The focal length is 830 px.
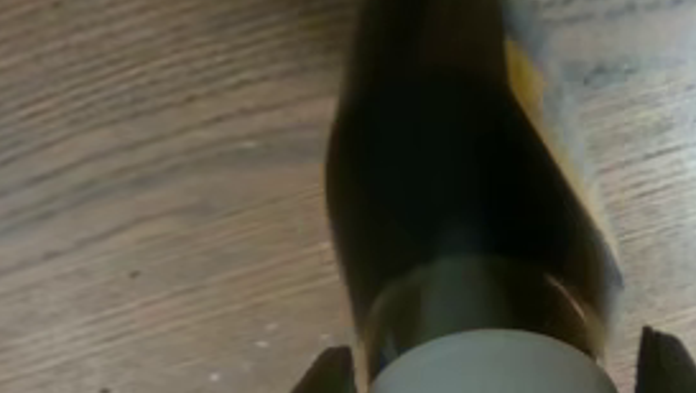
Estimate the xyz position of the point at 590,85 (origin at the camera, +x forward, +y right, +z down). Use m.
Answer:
(0.168, 0.051, -0.023)

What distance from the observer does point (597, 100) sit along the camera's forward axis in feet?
0.559

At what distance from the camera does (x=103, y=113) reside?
0.587 ft

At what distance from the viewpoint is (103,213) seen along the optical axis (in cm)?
19.3

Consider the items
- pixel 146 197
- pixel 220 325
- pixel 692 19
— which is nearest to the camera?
pixel 692 19

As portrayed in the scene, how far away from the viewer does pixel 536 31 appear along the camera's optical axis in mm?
159

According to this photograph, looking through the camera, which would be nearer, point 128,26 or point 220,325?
point 128,26

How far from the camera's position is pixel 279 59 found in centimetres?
17.0

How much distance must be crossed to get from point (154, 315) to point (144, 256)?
0.018 metres

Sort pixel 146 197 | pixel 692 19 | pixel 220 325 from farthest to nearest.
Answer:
pixel 220 325 → pixel 146 197 → pixel 692 19

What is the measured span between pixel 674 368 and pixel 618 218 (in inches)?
4.27

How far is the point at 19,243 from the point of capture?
0.200 meters

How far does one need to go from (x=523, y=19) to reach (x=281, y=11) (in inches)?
1.88

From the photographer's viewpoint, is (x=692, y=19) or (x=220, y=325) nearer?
(x=692, y=19)

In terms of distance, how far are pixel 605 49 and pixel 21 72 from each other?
119 mm

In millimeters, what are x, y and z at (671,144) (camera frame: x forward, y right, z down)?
(175, 71, -11)

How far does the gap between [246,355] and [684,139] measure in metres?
0.118

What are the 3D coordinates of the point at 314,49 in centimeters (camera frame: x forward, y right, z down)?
(16.8, -0.6, -3.0)

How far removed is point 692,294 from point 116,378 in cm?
14.5

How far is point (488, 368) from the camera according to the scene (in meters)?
0.077

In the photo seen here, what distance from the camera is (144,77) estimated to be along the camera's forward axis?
0.570 ft

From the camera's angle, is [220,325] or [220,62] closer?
[220,62]

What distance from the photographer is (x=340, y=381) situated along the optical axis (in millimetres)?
87
